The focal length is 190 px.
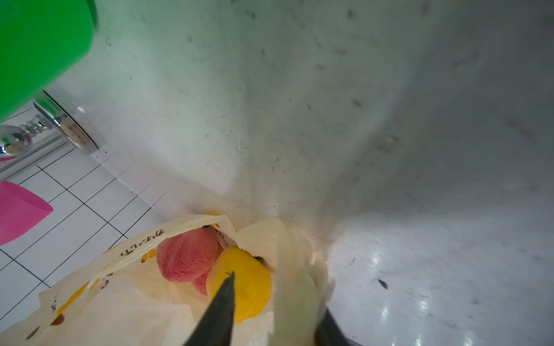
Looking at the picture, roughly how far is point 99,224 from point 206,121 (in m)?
0.667

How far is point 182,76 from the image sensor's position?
0.085 metres

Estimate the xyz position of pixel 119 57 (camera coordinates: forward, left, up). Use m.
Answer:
(0.104, 0.081, 0.058)

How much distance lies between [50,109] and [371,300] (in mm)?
461

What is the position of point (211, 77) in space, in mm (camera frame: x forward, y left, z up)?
(75, 22, 35)

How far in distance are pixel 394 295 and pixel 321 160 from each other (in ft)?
0.309

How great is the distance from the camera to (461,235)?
0.061 metres

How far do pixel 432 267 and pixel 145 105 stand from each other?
0.172 metres

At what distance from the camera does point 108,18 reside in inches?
3.37

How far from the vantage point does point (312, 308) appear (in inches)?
2.82

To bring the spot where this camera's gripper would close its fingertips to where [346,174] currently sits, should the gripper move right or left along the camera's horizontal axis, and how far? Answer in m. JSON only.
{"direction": "right", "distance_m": 0.027}

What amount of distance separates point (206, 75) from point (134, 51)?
4.6 cm

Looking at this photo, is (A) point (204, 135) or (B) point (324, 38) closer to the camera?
(B) point (324, 38)

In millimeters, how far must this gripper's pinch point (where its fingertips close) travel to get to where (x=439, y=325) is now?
95

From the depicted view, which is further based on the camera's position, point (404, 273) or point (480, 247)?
point (404, 273)

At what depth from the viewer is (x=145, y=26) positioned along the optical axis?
2.99 inches

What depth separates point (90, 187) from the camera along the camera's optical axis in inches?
22.68

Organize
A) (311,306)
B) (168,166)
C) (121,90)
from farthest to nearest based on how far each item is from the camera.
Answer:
(168,166), (121,90), (311,306)

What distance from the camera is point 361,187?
2.76 inches

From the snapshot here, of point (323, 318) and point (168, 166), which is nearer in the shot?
point (323, 318)

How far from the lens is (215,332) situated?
0.203ft

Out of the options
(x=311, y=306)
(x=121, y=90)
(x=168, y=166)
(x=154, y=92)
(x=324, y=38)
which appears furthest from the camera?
(x=168, y=166)

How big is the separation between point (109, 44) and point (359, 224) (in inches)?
5.83

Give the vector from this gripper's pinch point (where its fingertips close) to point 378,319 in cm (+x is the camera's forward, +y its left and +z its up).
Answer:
(5.6, -8.5, -5.7)

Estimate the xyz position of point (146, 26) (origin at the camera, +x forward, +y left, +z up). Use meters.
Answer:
(0.076, 0.048, 0.054)

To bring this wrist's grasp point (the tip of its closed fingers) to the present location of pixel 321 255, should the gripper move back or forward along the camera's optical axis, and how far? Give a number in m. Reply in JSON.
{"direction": "forward", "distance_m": 0.030}

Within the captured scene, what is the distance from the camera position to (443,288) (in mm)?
82
